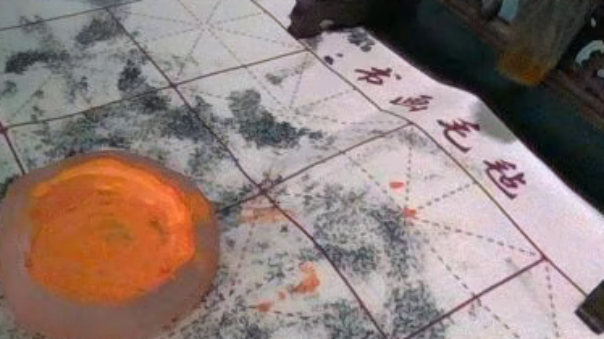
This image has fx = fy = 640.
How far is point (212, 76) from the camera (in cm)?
38.4
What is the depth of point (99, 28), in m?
0.412
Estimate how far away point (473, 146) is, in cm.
34.6
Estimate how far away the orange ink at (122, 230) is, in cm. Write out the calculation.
Actual size: about 6.8 cm
Opposite edges: (33, 227), (193, 234)
Apparent size = sqrt((193 - 33)^2 + (234 - 227)^2) = 160 px
Depth = focal length * actual size / apparent size = 640 * 6.8 / 160 = 27.2 cm
